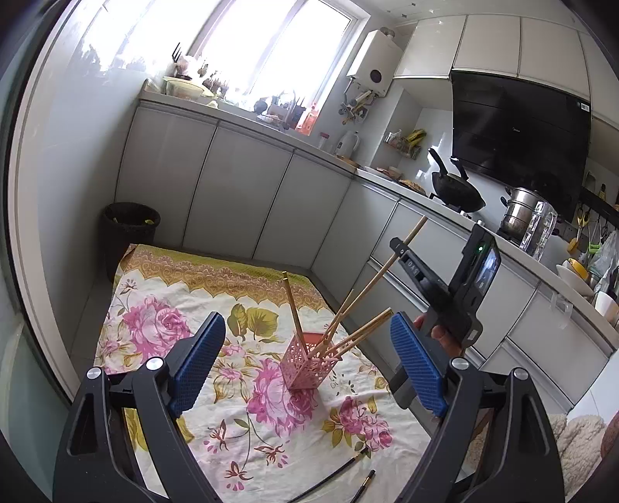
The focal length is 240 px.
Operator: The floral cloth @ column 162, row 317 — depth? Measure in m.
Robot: Close to 0.413m.
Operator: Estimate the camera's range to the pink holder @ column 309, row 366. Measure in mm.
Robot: 387mm from the camera.
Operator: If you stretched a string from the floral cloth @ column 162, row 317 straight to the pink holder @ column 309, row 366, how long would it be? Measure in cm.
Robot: It comes to 31.1cm.
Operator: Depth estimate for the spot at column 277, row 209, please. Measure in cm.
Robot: Estimated at 124.0cm.
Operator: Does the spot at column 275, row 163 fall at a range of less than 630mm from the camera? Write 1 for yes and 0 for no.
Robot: 0
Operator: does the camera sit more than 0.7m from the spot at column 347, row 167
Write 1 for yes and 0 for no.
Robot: 1
